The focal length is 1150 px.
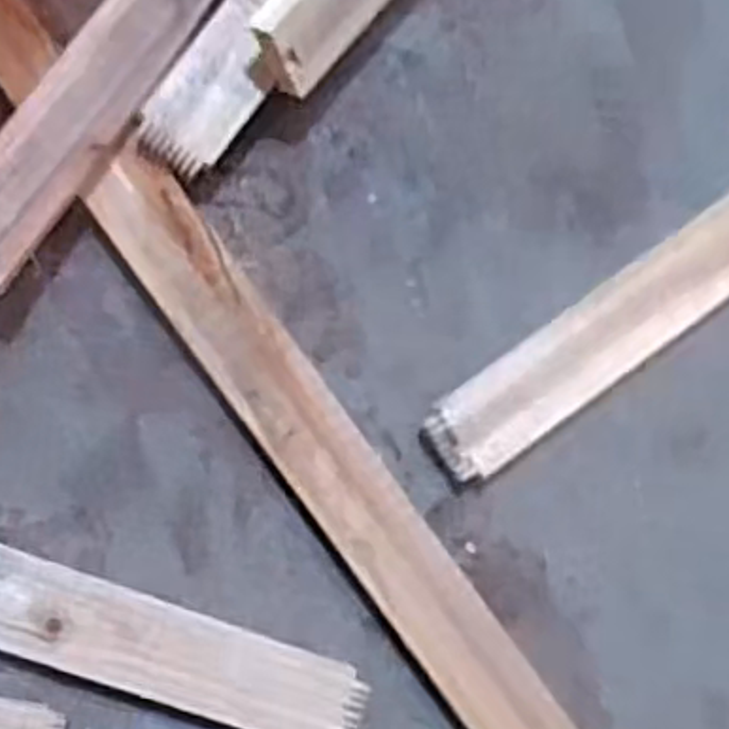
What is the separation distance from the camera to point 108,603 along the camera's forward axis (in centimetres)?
48.8

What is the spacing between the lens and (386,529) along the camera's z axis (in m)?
0.520

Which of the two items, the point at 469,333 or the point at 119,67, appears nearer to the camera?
the point at 119,67

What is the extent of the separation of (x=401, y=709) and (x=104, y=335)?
0.219m

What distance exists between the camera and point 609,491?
0.562 m

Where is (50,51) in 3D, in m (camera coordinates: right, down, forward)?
(-0.143, -0.142, 0.511)

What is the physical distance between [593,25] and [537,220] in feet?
0.351

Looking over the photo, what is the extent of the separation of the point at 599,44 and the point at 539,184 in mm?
82

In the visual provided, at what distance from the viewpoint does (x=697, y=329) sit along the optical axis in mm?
574

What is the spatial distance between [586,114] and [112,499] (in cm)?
29.8

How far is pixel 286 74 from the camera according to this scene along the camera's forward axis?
0.502 meters

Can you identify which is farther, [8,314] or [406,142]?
[406,142]

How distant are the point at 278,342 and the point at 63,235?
111 millimetres

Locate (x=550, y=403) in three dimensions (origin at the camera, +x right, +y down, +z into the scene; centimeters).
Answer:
(8.5, 1.8, 54.5)

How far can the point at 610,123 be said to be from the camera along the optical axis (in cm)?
58.5

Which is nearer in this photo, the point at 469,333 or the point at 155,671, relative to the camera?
the point at 155,671

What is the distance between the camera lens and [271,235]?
535mm

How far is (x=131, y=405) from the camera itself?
20.23 inches

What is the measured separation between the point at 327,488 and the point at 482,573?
88 millimetres

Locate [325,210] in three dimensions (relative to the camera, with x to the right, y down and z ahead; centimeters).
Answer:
(-1.9, -7.3, 54.3)

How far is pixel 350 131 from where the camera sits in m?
0.550
